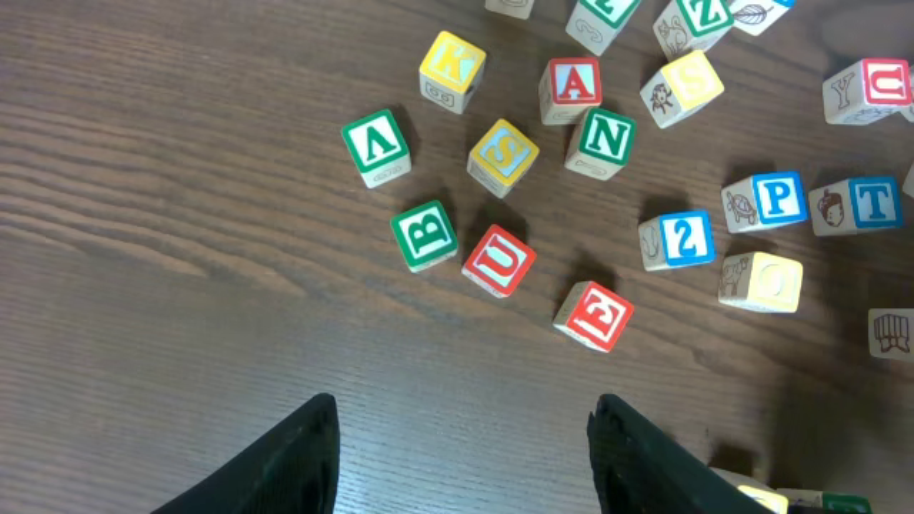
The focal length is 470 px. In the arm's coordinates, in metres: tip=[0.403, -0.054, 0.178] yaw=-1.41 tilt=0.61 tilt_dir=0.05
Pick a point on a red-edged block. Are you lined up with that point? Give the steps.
Red-edged block: at (503, 257)
Spot straight below the gripper: (434, 358)
Error right in the picture ≈ 0.036 m
Error up in the picture ≈ 0.056 m
Picture right, in the arm's axes = (cos(yaw), sin(yaw)) = (cos(-1.41), sin(-1.41)) = (0.160, -0.987)
Picture up, in the arm's axes = (-sin(yaw), cos(yaw)) = (0.987, 0.160)
Move = error right * picture right + error up * picture up = 0.036 * (0.160, -0.987) + 0.056 * (0.987, 0.160) = (0.061, -0.027) m
Goal = tip + move = (0.403, -0.054) + (0.061, -0.027) = (0.464, -0.081) m
Length of the move = sqrt(0.061^2 + (-0.027)^2) = 0.067 m
Lined up (within 0.02 m)? 0.067 >= 0.02, so no
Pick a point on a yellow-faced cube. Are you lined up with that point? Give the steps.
Yellow-faced cube: at (503, 156)
Spot straight below the gripper: (434, 358)
Error right in the picture ≈ 0.036 m
Error up in the picture ≈ 0.114 m
Picture right, in the arm's axes = (cos(yaw), sin(yaw)) = (cos(-1.41), sin(-1.41)) = (0.160, -0.987)
Picture up, in the arm's axes = (-sin(yaw), cos(yaw)) = (0.987, 0.160)
Move = error right * picture right + error up * picture up = 0.036 * (0.160, -0.987) + 0.114 * (0.987, 0.160) = (0.118, -0.017) m
Goal = tip + move = (0.403, -0.054) + (0.118, -0.017) = (0.521, -0.071) m
Length of the move = sqrt(0.118^2 + (-0.017)^2) = 0.119 m
Lined up (within 0.02 m)? 0.119 >= 0.02, so no
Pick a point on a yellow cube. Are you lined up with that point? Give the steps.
Yellow cube: at (760, 277)
Spot straight below the gripper: (434, 358)
Error right in the picture ≈ 0.184 m
Error up in the picture ≈ 0.047 m
Picture right, in the arm's axes = (cos(yaw), sin(yaw)) = (cos(-1.41), sin(-1.41)) = (0.160, -0.987)
Picture up, in the arm's axes = (-sin(yaw), cos(yaw)) = (0.987, 0.160)
Move = error right * picture right + error up * picture up = 0.184 * (0.160, -0.987) + 0.047 * (0.987, 0.160) = (0.076, -0.174) m
Goal = tip + move = (0.403, -0.054) + (0.076, -0.174) = (0.479, -0.228) m
Length of the move = sqrt(0.076^2 + (-0.174)^2) = 0.190 m
Lined up (within 0.02 m)? 0.190 >= 0.02, so no
